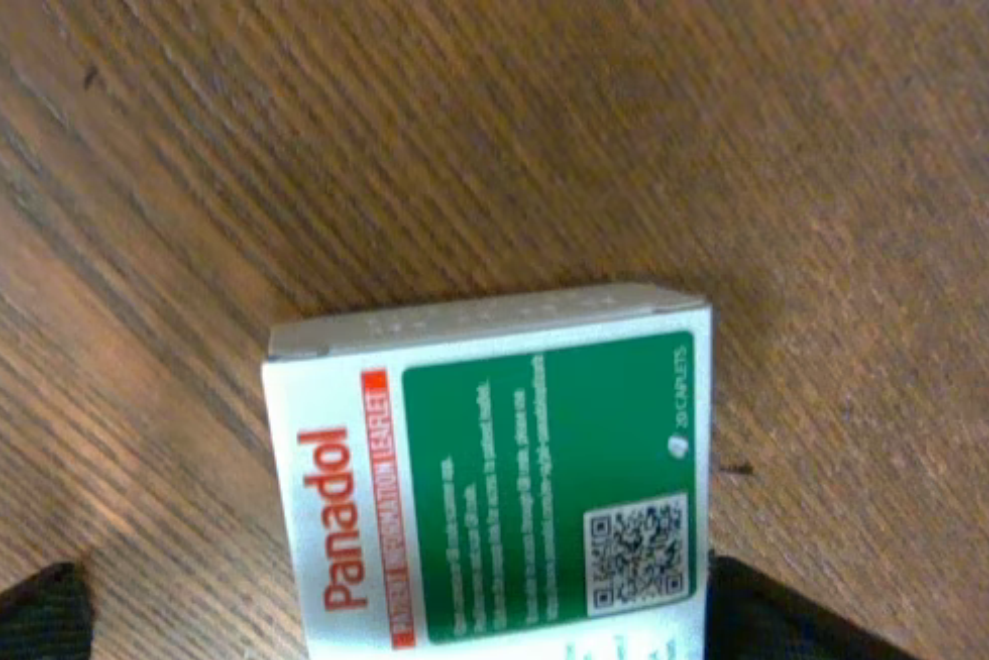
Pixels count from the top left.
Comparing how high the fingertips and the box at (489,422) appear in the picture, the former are lower.
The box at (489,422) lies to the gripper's right.
